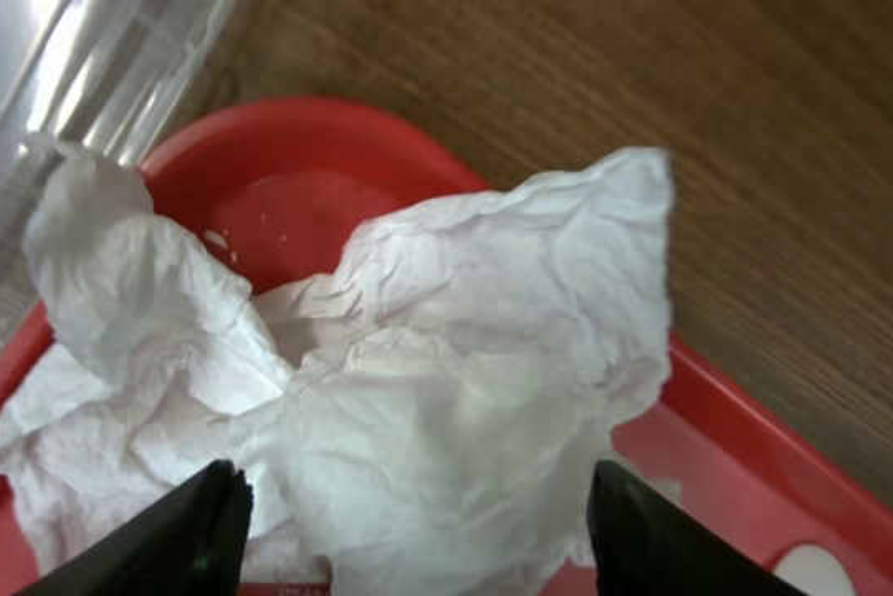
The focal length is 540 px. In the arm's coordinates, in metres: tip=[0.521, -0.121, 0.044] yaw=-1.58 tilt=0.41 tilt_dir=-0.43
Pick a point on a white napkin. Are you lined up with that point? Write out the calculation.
White napkin: at (420, 383)
Spot straight below the gripper: (407, 470)
Error right in the picture ≈ 0.004 m
Error up in the picture ≈ 0.015 m
Picture right, in the arm's axes = (cos(yaw), sin(yaw)) = (cos(-1.58), sin(-1.58)) = (-0.009, -1.000)
Picture up, in the arm's axes = (-sin(yaw), cos(yaw)) = (1.000, -0.009)
Move = error right × picture right + error up × picture up = 0.004 × (-0.009, -1.000) + 0.015 × (1.000, -0.009) = (0.015, -0.004) m
Goal = tip + move = (0.521, -0.121) + (0.015, -0.004) = (0.536, -0.125) m
Length of the move = √(0.015² + (-0.004)²) = 0.016 m
Lined up (within 0.02 m)? 0.016 < 0.02, so yes
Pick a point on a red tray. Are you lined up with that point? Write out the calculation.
Red tray: at (769, 495)
Spot straight below the gripper: (407, 470)
Error right in the picture ≈ 0.123 m
Error up in the picture ≈ -0.034 m
Picture right, in the arm's axes = (cos(yaw), sin(yaw)) = (cos(-1.58), sin(-1.58)) = (-0.009, -1.000)
Picture up, in the arm's axes = (-sin(yaw), cos(yaw)) = (1.000, -0.009)
Move = error right × picture right + error up × picture up = 0.123 × (-0.009, -1.000) + (-0.034) × (1.000, -0.009) = (-0.035, -0.123) m
Goal = tip + move = (0.521, -0.121) + (-0.035, -0.123) = (0.486, -0.244) m
Length of the move = √((-0.035)² + (-0.123)²) = 0.128 m
Lined up (within 0.02 m)? 0.128 ≥ 0.02, so no
